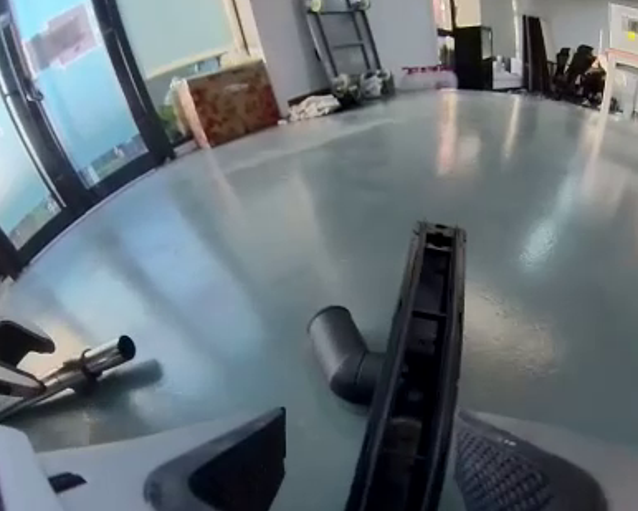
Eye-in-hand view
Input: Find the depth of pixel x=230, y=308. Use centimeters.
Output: 29.2 centimeters
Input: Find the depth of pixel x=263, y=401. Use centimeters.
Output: 18.6 centimeters
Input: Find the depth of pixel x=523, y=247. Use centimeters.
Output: 23.6 centimeters
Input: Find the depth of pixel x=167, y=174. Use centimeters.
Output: 142.6 centimeters
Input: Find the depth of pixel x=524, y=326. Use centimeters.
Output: 16.3 centimeters
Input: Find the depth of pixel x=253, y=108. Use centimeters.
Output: 182.0 centimeters
